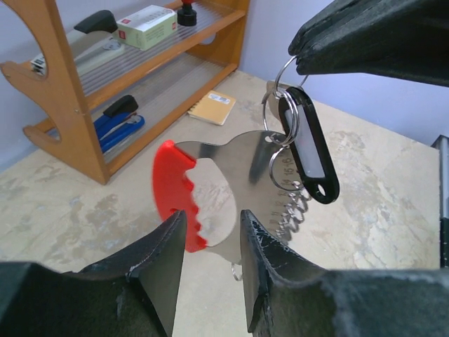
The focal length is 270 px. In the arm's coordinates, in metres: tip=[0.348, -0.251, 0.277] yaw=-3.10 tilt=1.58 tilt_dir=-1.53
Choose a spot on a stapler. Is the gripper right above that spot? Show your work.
Stapler: at (119, 122)
Where the gripper would land: (202, 333)
Offset right in the image ≈ -0.174 m
Offset up in the image ≈ 0.333 m
Image right, in the arm's axes = (cos(yaw), sin(yaw)) = (cos(-3.10), sin(-3.10)) = (-0.999, -0.042)
Image up, in the arm's axes = (-sin(yaw), cos(yaw)) = (0.042, -0.999)
Move = offset right * image right + offset up * image up = -0.174 * (-0.999, -0.042) + 0.333 * (0.042, -0.999) = (0.188, -0.325) m
Target = tip + move = (0.348, -0.251) + (0.188, -0.325) = (0.536, -0.576) m
Length of the move = sqrt(0.188^2 + (-0.325)^2) = 0.375 m
Lined up (within 0.02 m)? 0.375 >= 0.02, so no
